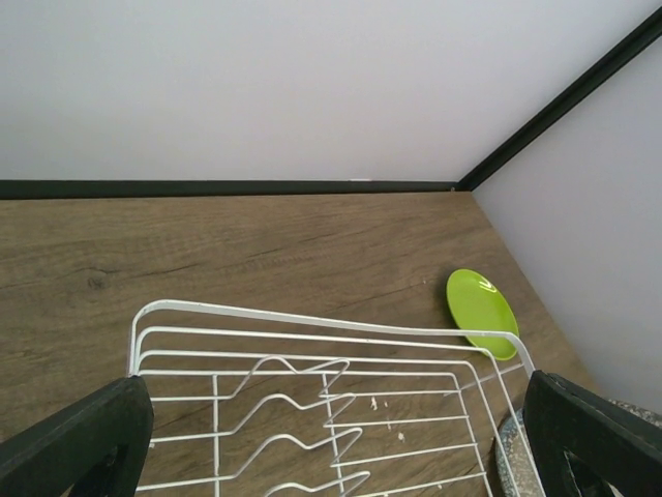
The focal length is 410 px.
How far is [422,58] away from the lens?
1.617 ft

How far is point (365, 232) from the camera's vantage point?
60.0cm

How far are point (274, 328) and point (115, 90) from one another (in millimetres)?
267

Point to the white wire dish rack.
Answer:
(310, 362)

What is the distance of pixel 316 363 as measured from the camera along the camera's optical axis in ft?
1.416

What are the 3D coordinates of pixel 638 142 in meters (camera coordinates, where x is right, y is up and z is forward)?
(0.521, 0.188, 0.687)

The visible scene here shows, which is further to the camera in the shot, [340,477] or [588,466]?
[340,477]

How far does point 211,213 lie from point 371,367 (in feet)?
0.839

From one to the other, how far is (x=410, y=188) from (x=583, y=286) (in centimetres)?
38.1

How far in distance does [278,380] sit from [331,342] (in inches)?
3.25

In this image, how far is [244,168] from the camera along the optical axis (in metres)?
0.526

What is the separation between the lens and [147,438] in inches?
3.71

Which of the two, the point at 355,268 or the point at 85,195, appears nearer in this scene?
the point at 85,195

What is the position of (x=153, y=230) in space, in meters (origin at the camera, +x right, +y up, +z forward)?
(-0.186, 0.022, 0.413)

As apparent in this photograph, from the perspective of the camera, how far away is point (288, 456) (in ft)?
1.191

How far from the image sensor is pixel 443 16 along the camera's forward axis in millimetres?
446

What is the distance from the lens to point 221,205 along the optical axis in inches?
18.89

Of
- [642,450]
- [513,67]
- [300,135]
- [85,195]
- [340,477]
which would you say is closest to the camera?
[642,450]

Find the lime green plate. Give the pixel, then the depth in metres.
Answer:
[481,311], 0.647 metres
